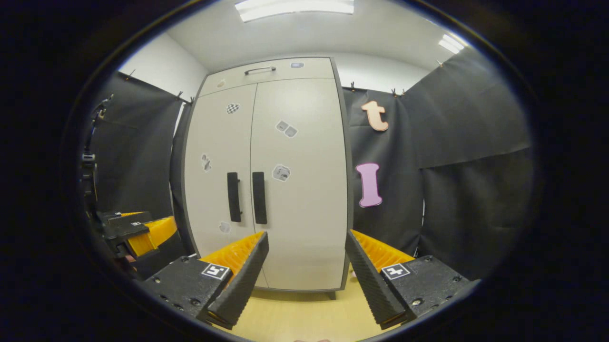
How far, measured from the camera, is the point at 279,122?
1.196 feet

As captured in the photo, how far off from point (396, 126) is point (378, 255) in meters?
1.060

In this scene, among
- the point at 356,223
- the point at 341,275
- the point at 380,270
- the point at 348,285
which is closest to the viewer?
the point at 380,270

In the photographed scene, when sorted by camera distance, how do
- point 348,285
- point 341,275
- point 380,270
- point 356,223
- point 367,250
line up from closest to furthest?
point 380,270 < point 367,250 < point 341,275 < point 348,285 < point 356,223

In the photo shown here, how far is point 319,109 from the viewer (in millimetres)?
361

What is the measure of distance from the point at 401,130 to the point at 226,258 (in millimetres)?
1138

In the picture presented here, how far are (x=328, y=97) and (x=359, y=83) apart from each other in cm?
86.0

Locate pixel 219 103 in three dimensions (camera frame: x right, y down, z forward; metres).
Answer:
(-0.273, -0.256, 0.379)

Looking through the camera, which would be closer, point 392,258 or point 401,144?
point 392,258

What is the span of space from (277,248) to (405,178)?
877mm

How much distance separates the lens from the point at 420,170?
809mm

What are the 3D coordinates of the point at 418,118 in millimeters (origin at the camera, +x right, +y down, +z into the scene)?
(781, -443, 763)

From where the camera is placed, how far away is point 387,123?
871mm

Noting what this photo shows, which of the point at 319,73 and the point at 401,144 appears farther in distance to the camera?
the point at 401,144

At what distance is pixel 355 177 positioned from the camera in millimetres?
846

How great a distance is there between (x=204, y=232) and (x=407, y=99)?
146.5 cm

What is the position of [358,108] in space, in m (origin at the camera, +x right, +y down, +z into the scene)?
(0.360, -0.513, 0.898)

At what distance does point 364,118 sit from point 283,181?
82.1 cm

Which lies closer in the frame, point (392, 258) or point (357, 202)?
point (392, 258)

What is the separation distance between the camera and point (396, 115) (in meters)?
0.876

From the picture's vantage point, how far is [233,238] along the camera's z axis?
0.365 metres

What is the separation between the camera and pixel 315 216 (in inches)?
13.73

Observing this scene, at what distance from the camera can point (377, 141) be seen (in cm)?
86.6
